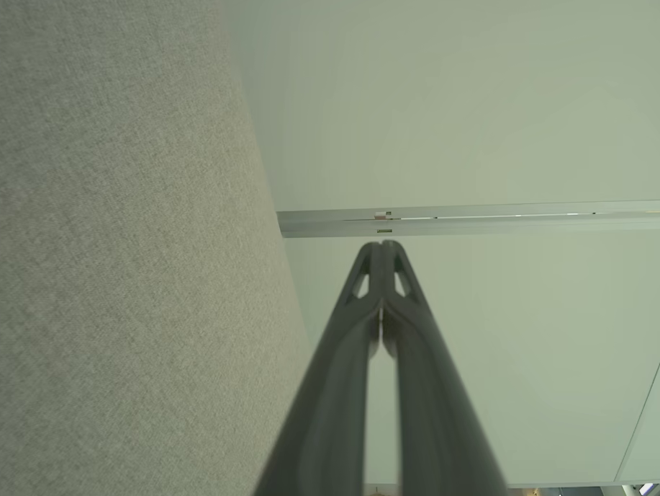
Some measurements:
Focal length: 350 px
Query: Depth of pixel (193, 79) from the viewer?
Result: 264 millimetres
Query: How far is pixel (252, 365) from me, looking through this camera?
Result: 355 millimetres
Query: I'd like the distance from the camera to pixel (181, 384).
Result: 248 millimetres
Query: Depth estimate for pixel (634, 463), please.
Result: 1110 millimetres
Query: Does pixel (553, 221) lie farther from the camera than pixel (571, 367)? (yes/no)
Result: no
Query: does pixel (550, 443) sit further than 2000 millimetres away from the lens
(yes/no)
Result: no
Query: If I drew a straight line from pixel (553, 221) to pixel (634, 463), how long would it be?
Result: 1092 millimetres
